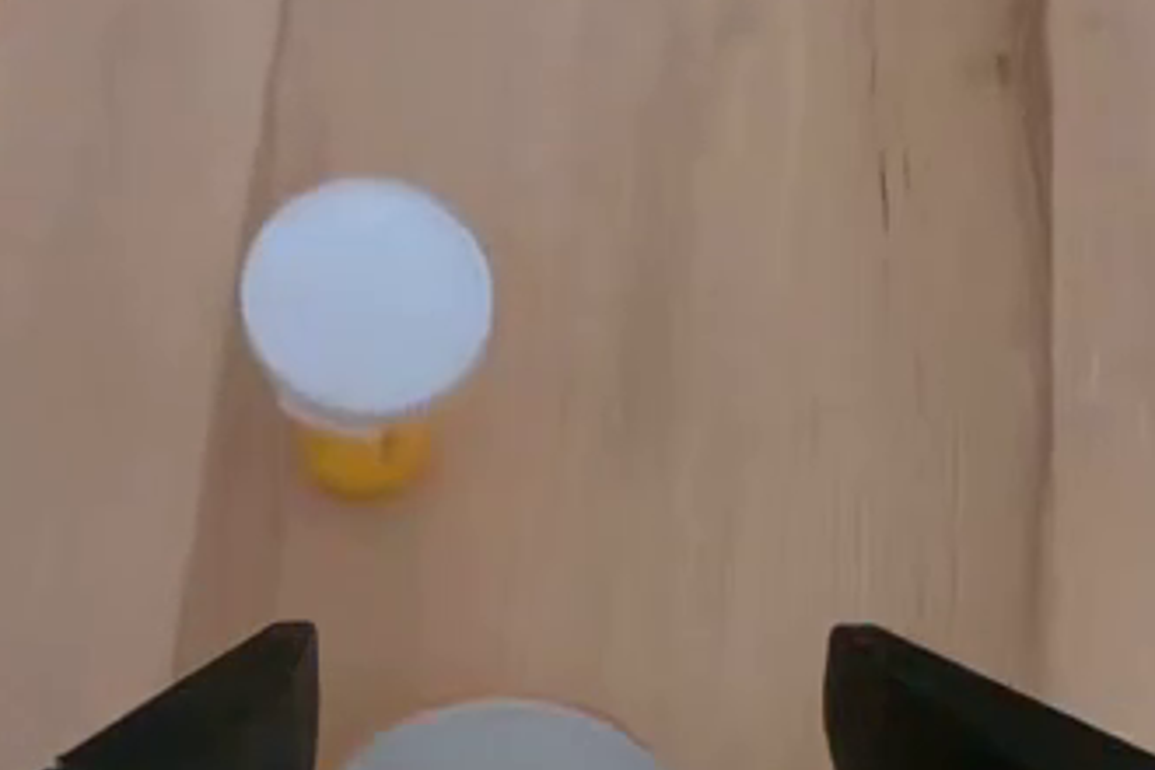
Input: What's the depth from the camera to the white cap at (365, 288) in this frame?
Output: 0.120 metres
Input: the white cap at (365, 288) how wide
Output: 0.026 metres
